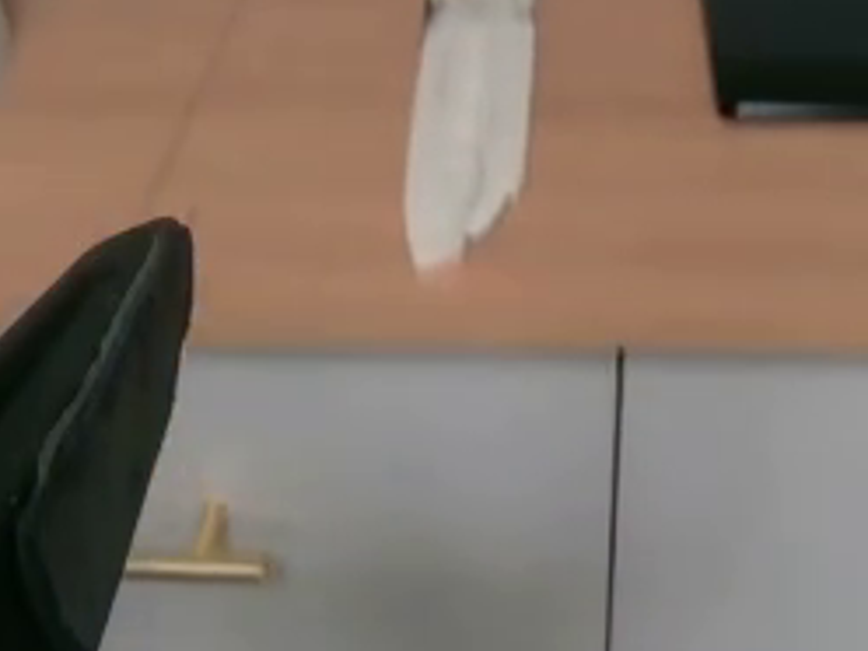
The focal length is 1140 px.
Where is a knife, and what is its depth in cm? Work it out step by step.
Location: (474, 61)
Endpoints: (422, 59), (534, 72)
Size in pixels = sqrt((534 - 422)^2 + (72 - 59)^2) = 113 px
Real size: about 4.3 cm
Depth = focal length * real size / size in pixels = 1140 * 4.3 / 113 = 43.4 cm
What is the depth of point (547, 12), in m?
0.47
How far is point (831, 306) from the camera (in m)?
0.35
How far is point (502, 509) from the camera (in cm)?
42.9
